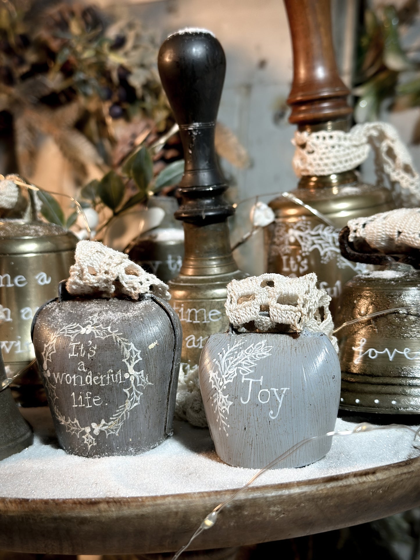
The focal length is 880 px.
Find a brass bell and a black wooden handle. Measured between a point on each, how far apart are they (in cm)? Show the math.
Brass bell: pixel (200, 188), depth ≈ 52.4 cm
Black wooden handle: pixel (196, 115), depth ≈ 51.8 cm
Difference across the image ≈ 4.2 cm
Depth difference = 52.4 - 51.8 = 0.6 cm
Straight-line distance = √(difference across the image² + depth difference²) = √(4.2² + 0.6²) = 4.2 cm
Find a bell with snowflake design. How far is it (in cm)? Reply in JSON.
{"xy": [109, 355], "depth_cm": 44.5}
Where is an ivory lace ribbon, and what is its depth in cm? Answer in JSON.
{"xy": [280, 303], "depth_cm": 45.3}
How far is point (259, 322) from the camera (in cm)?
45.3
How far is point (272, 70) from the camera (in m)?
0.703
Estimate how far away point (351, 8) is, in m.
0.679
